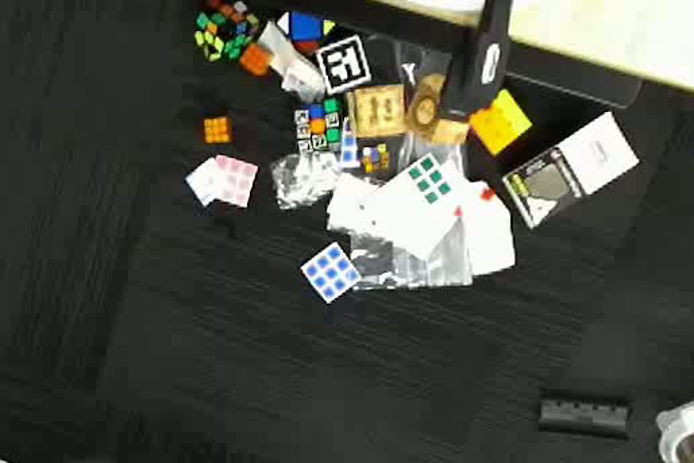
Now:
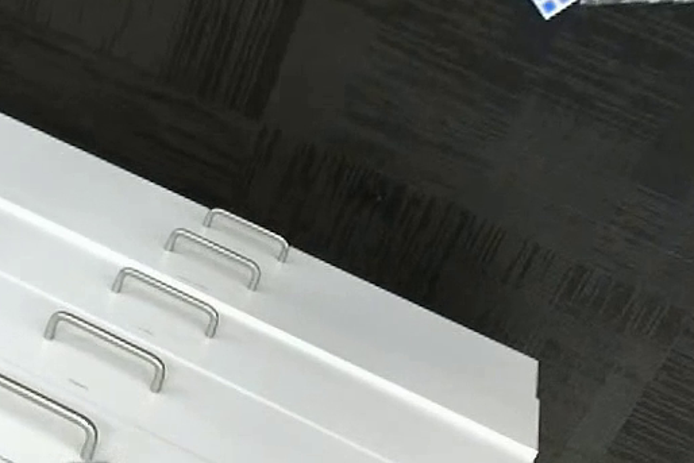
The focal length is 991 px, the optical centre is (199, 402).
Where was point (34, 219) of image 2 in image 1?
out of view
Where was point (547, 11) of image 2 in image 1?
[328, 296]
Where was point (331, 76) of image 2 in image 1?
[153, 354]
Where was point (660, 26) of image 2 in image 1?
[422, 305]
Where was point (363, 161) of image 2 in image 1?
[189, 425]
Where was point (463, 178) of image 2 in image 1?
[277, 437]
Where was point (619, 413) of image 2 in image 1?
out of view
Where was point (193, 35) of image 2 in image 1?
[29, 324]
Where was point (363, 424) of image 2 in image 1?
out of view
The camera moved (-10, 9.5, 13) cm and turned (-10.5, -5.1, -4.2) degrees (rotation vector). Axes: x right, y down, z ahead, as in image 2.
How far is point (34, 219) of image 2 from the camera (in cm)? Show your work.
In image 1: out of view, so can't triangulate
Depth by eye: about 108.0 cm
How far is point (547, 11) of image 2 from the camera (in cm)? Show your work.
In image 1: (328, 296)
Lens distortion: small
With the camera's turn undone = (328, 296) rotated by (10.5, 5.1, 4.2) degrees = (440, 117)
Parallax in x = 440 - 547 = -107 px
Pixels from centre = 440 - 199 = 241 px
Depth = (focal length * move right - pixels from centre * move ahead) / parallax = (991 * (-10) - 241 * 13) / (-107) = (-9910 - 3133) / (-107) = -13043 / (-107) = 121.9 cm
